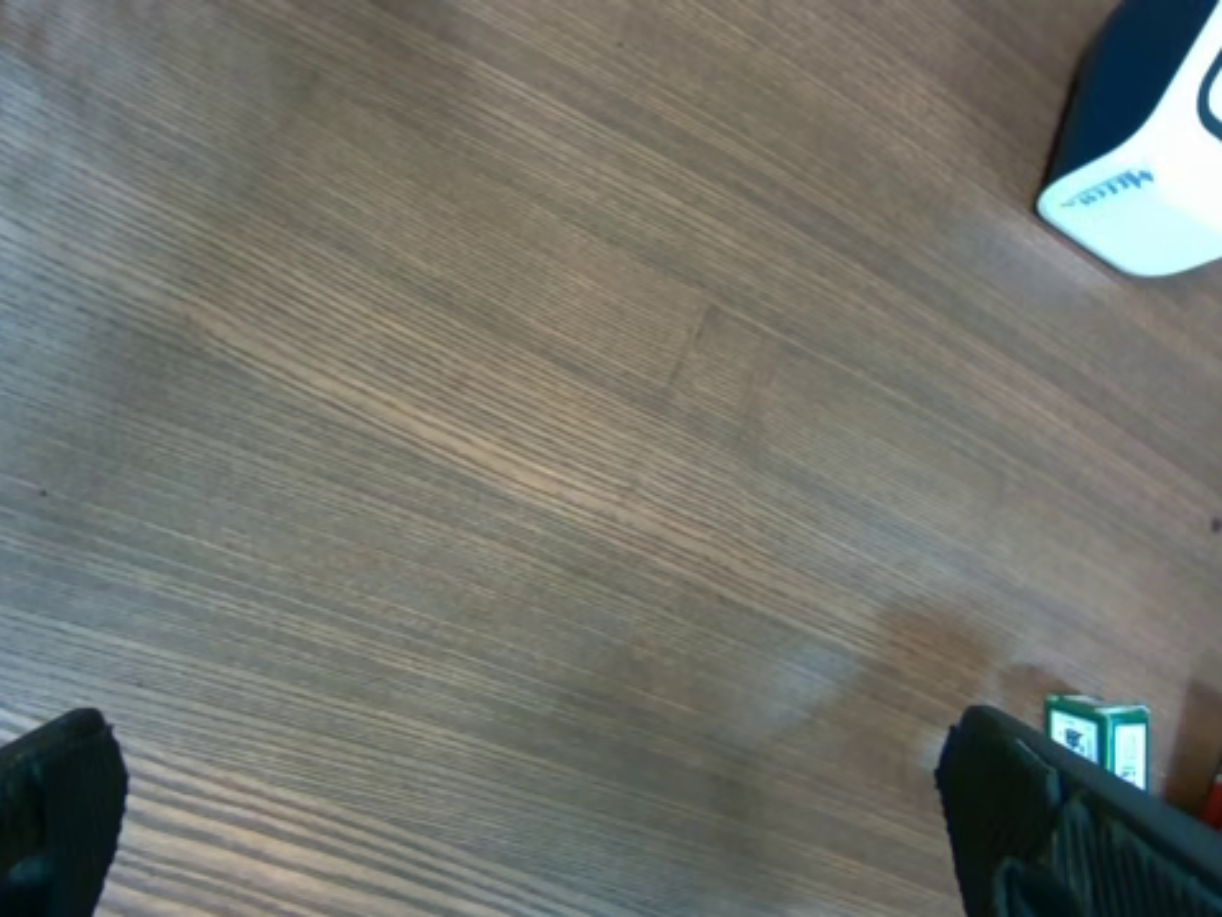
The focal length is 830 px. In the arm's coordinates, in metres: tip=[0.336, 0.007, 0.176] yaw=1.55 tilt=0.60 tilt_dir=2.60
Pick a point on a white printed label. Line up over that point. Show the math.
White printed label: at (1126, 737)
Spot straight below the gripper: (346, 592)
Error right in the picture ~ 0.321 m
Error up in the picture ~ -0.067 m
Picture right, in the arm's axes = (cos(yaw), sin(yaw)) = (cos(1.55), sin(1.55)) = (0.021, 1.000)
Picture up, in the arm's axes = (-sin(yaw), cos(yaw)) = (-1.000, 0.021)
Move = error right * picture right + error up * picture up = 0.321 * (0.021, 1.000) + (-0.067) * (-1.000, 0.021) = (0.074, 0.320) m
Target = tip + move = (0.336, 0.007) + (0.074, 0.320) = (0.410, 0.327) m
Length of the move = sqrt(0.074**2 + 0.320**2) = 0.328 m
Lined up before moving (within 0.02 m)? 0.328 >= 0.02, so no
